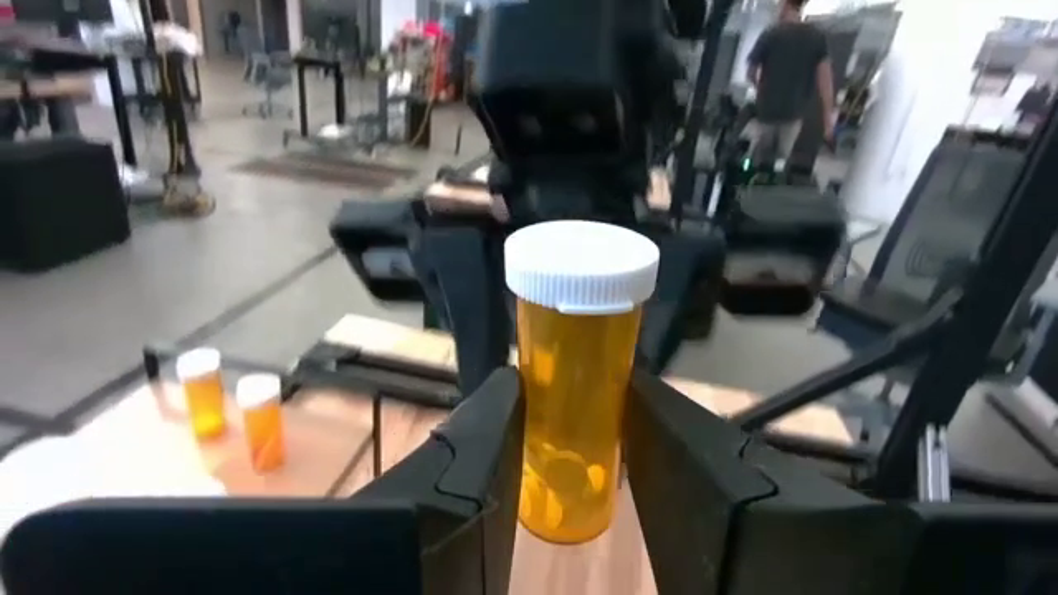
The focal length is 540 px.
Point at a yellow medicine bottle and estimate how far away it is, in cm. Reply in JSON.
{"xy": [579, 263], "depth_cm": 8.8}
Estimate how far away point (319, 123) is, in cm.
568.5
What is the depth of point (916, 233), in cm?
197.3
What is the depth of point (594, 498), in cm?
10.5
